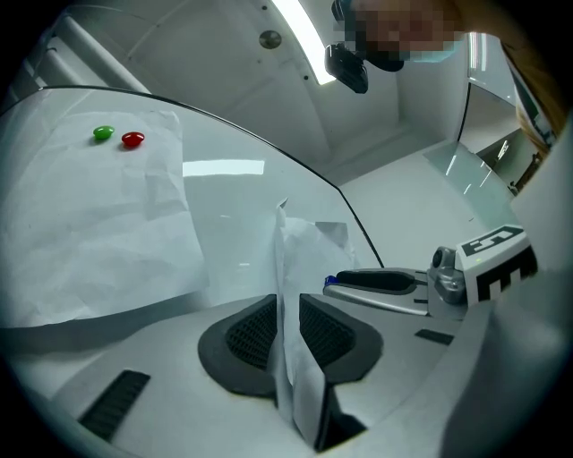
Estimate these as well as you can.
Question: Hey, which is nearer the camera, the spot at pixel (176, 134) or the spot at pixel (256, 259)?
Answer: spot at pixel (256, 259)

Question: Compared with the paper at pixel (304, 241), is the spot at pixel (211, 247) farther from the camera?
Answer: no

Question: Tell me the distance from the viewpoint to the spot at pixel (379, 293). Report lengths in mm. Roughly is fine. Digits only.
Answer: 105

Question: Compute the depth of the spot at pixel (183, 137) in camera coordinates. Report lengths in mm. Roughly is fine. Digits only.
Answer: 150

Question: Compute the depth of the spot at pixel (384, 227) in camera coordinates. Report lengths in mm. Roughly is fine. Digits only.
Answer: 1107

